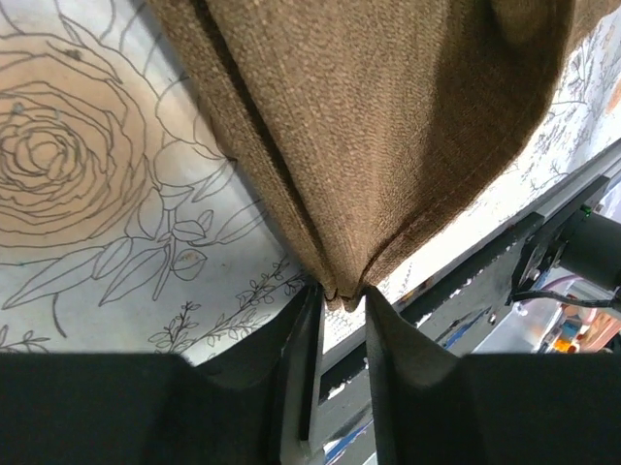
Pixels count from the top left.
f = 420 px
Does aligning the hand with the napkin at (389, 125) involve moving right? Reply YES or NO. YES.
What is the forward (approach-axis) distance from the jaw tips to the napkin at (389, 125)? Roughly 2.8 cm.
